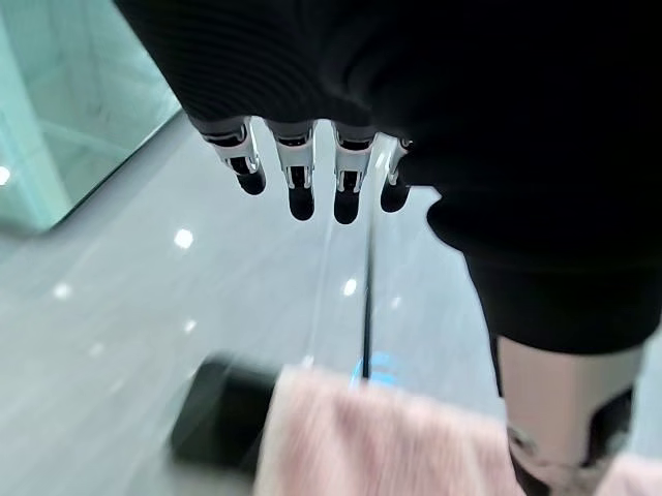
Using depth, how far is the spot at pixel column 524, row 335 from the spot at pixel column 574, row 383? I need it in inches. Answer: Approximately 0.5 inches.
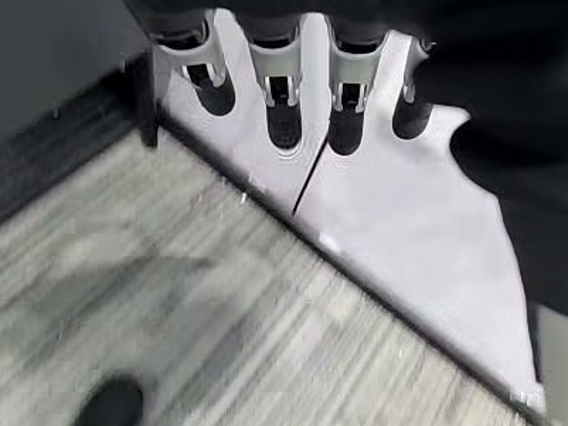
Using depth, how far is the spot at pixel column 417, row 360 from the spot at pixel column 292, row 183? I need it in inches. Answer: Approximately 12.4 inches.
